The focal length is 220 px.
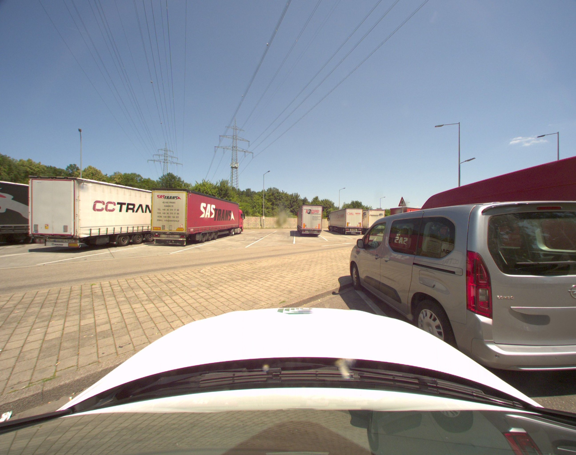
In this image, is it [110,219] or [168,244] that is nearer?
[110,219]

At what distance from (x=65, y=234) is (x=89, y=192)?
2497 mm

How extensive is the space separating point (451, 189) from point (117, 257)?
1420 cm

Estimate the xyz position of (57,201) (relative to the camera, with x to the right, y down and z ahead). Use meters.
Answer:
(-12.42, -1.29, 11.40)

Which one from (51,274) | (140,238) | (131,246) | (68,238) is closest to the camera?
(51,274)

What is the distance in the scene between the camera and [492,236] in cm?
240

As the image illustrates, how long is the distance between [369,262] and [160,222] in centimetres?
1530

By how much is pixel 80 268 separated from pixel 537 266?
464 inches

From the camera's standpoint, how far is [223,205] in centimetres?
2262

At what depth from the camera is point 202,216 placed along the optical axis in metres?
17.5

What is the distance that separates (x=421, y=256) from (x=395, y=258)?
576 mm

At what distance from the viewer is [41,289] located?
5.16 meters

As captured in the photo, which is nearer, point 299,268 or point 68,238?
point 299,268

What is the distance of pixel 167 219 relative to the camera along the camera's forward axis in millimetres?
15081

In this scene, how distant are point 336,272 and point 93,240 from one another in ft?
47.3

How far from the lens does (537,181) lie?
3.57 m

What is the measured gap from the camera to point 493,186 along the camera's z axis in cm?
441

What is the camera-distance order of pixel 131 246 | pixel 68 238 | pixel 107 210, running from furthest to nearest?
pixel 131 246
pixel 107 210
pixel 68 238

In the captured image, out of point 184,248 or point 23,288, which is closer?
point 23,288

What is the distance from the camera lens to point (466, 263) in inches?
82.7

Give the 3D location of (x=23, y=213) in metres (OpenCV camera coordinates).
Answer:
(-17.78, -0.83, 14.26)

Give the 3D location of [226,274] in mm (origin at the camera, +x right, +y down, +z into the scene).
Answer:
(-1932, 1387, 6332)

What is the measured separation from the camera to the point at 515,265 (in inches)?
78.2
